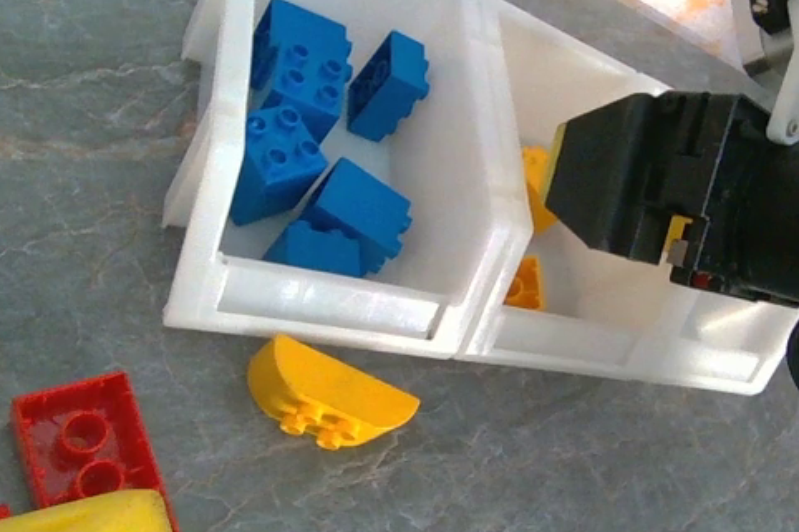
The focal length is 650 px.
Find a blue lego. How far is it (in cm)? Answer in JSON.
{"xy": [390, 83], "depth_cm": 31.7}
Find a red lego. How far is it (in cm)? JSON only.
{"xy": [80, 431], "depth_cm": 20.3}
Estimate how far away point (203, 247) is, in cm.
21.8
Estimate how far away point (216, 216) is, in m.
0.21
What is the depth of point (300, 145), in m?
0.27
